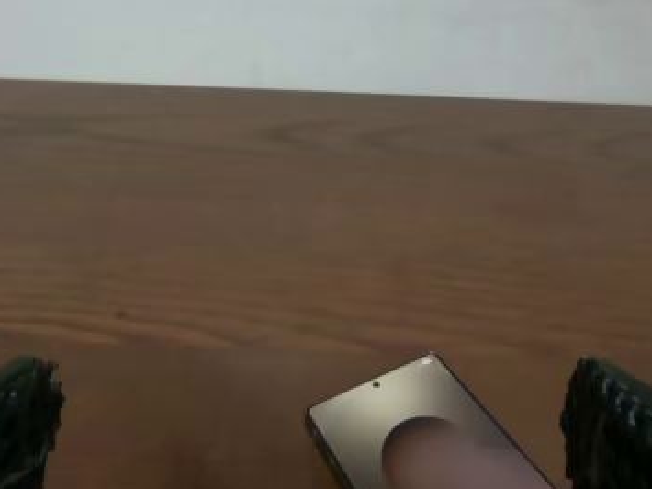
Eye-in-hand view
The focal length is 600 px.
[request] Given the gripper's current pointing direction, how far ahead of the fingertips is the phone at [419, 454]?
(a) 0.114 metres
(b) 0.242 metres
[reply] (a) 0.114 metres
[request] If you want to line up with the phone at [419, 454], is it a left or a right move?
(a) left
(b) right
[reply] (b) right
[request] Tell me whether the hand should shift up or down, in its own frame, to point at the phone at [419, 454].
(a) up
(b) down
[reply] (b) down
